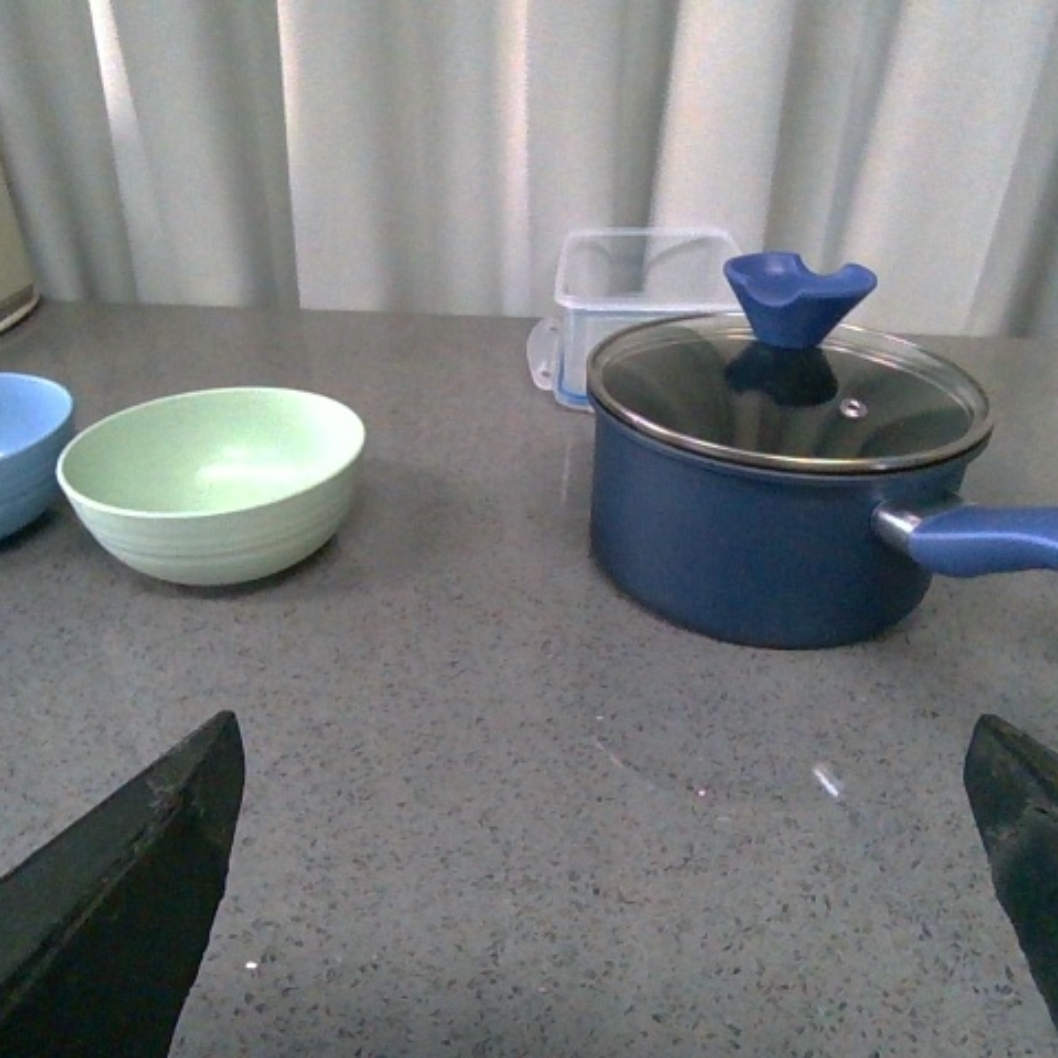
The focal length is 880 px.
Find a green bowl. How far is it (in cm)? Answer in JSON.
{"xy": [210, 486], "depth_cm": 45.8}
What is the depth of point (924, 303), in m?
0.73
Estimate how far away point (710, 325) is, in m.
0.43
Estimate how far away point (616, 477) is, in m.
0.38
